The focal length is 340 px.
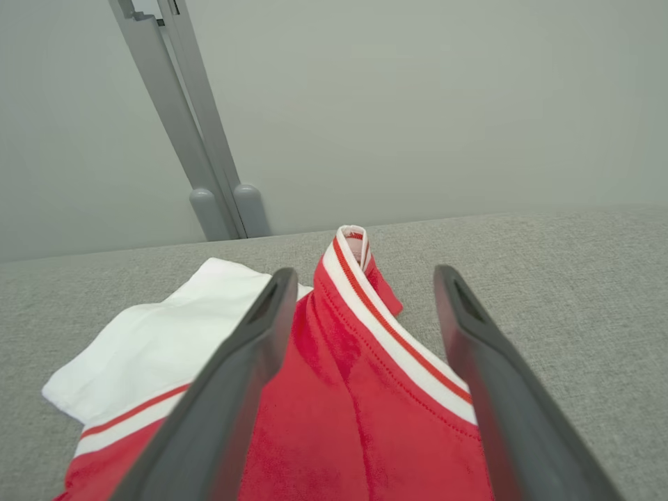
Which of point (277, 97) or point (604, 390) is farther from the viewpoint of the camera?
point (277, 97)

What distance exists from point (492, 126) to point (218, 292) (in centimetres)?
44.1

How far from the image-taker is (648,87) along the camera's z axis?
44.7cm

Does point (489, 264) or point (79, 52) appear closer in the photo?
point (489, 264)

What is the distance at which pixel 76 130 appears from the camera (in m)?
0.455

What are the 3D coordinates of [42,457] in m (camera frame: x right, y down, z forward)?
(-0.146, 0.104, 0.172)

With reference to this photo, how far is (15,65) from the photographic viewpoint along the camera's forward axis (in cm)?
39.5

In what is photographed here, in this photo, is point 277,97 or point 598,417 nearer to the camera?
point 598,417

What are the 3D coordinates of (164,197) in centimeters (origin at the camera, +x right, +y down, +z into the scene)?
(-26.1, -8.1, 54.0)

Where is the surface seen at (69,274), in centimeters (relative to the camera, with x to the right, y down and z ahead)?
(-21.3, 1.9, 28.3)

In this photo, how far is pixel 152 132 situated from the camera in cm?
46.5

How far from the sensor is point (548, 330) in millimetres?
202

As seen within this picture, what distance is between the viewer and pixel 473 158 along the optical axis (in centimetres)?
51.8

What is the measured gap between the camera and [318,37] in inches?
15.55

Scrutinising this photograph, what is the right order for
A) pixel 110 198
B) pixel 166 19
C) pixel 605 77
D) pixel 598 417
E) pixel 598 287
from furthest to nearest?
pixel 110 198 > pixel 605 77 > pixel 166 19 > pixel 598 287 > pixel 598 417

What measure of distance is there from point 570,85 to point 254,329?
0.554 m

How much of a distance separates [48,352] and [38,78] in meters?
0.371

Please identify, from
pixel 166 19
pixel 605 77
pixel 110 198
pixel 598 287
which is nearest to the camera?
pixel 598 287

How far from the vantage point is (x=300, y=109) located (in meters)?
0.454

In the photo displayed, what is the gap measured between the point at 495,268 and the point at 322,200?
0.358 m

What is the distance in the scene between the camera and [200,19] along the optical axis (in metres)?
0.379

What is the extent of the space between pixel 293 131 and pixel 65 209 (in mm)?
380

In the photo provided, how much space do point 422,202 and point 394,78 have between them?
211 millimetres
